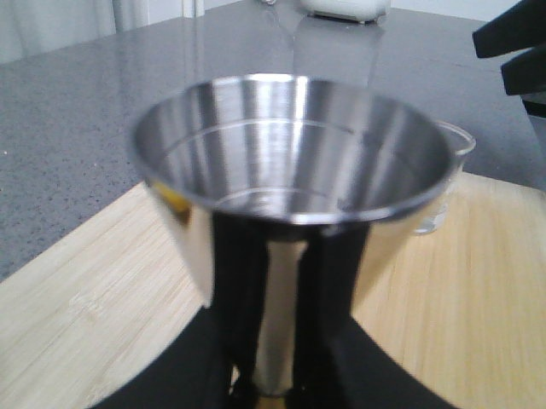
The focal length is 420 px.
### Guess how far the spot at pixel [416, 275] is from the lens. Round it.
approx. 0.24 m

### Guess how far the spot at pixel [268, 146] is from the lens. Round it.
approx. 0.11 m

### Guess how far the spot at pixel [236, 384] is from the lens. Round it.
approx. 0.09 m

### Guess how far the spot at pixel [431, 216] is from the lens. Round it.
approx. 0.27 m

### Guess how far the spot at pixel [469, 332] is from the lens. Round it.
approx. 0.21 m

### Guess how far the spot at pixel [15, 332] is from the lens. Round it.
approx. 0.19 m

